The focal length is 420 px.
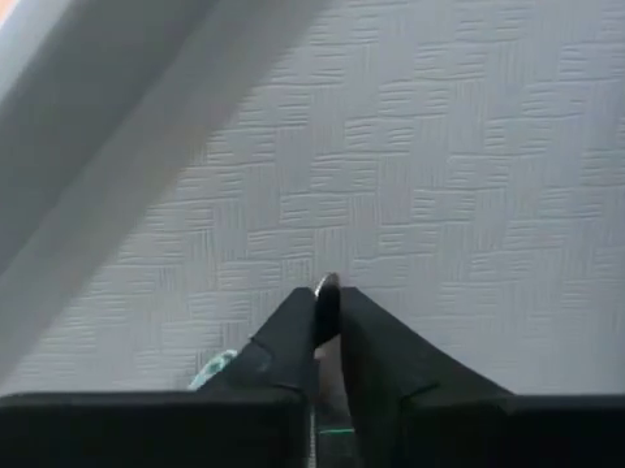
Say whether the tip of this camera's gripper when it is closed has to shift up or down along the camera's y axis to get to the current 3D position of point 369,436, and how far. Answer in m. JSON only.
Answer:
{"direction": "down", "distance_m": 0.019}

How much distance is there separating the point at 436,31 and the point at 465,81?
0.013 meters

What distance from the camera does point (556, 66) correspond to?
0.102 m

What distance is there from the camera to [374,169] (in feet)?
0.343

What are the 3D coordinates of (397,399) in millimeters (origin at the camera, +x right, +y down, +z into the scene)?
(13, 25, 65)

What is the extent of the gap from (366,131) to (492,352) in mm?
71

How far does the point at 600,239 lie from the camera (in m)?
0.114

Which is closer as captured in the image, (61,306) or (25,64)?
(25,64)

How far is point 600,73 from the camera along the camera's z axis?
0.103 metres

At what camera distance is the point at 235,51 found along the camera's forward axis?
0.095m

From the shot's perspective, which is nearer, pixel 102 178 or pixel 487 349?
pixel 102 178

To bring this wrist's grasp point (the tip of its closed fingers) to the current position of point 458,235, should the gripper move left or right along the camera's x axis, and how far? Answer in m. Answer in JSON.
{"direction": "right", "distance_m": 0.033}

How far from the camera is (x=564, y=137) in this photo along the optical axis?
0.106m

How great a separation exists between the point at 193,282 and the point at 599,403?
90 mm

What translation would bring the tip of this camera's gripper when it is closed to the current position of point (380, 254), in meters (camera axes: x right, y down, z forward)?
(0.013, -0.015, 0.000)

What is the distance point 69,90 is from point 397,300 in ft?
0.307

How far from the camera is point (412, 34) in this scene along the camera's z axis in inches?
3.84

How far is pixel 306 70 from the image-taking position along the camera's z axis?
97mm

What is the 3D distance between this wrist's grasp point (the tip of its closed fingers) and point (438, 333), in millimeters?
31

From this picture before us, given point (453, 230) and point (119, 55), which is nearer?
point (119, 55)

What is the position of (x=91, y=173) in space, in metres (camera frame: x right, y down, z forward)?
(-0.053, -0.015, 0.098)

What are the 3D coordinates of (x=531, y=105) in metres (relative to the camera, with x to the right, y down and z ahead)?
(0.053, -0.031, 0.104)

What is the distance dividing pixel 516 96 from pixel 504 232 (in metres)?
0.033

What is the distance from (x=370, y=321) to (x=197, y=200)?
1.99 inches

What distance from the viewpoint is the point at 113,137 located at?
3.81 inches
